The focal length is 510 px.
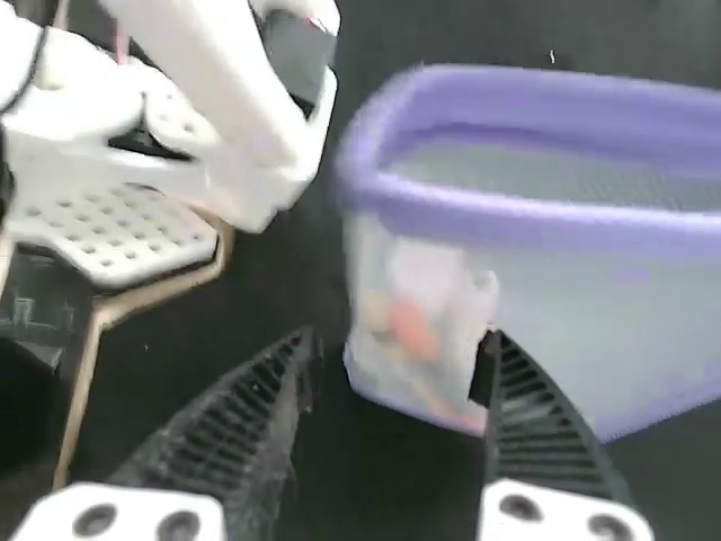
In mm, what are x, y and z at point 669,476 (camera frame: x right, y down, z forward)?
(219, 147, 353)

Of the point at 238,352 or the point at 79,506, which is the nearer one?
the point at 79,506

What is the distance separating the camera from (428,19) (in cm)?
39.4

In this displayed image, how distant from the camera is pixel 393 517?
0.887 feet

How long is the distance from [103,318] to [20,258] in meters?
0.045

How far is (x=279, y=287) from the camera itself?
0.933 feet

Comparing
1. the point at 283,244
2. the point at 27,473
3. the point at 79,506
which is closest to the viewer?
the point at 79,506

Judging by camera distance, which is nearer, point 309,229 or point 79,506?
point 79,506

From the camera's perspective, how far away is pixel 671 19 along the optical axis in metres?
0.542

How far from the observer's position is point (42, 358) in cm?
22.8

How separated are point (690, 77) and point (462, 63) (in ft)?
0.955

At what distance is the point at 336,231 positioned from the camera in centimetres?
30.8

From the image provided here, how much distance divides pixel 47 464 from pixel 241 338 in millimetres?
99

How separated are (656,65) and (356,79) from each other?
33.8 centimetres

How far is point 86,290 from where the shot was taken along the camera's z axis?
0.242 m

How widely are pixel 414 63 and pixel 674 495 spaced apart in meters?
0.354

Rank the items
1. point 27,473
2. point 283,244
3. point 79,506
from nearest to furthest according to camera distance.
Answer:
point 79,506 → point 27,473 → point 283,244

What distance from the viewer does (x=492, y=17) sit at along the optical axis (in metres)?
0.425

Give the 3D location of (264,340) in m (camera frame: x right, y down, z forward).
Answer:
(-0.048, 0.041, 0.272)

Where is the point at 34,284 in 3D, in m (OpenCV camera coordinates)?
(-0.147, 0.009, 0.235)

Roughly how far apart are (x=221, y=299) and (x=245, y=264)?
0.078 ft

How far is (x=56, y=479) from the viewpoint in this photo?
21.7cm
